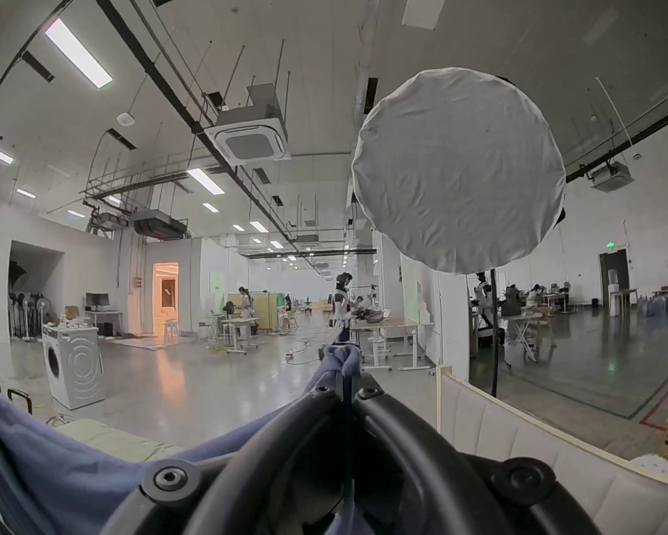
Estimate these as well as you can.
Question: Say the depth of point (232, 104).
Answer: The camera is 4.43 metres from point (232, 104).

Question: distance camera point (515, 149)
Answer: About 0.61 metres from the camera.

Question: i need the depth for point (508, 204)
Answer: I'd estimate 0.73 metres.

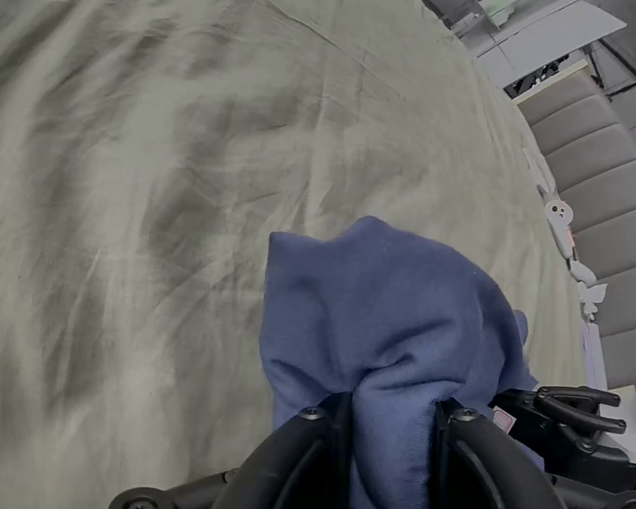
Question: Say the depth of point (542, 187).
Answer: The camera is 0.52 metres from point (542, 187).

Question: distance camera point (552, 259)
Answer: About 0.40 metres from the camera.

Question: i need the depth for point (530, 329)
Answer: I'd estimate 0.25 metres.

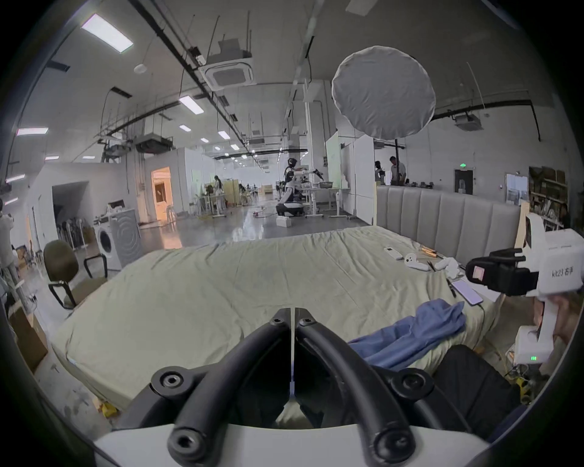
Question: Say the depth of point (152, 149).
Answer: The camera is 4.81 metres from point (152, 149).

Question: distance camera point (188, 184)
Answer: About 6.06 metres from the camera.

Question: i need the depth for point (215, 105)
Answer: I'd estimate 3.94 metres.

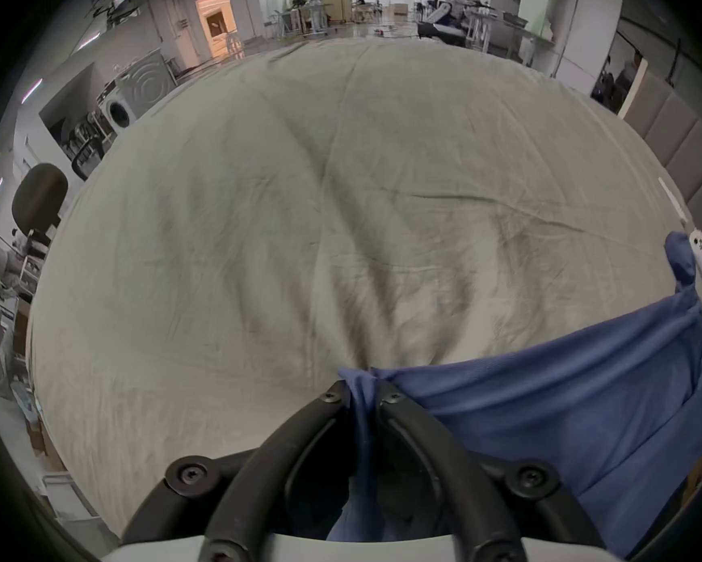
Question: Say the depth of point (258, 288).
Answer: The camera is 0.12 metres from point (258, 288).

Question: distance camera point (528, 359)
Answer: About 0.09 metres from the camera.

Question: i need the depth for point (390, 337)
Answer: I'd estimate 0.11 metres.

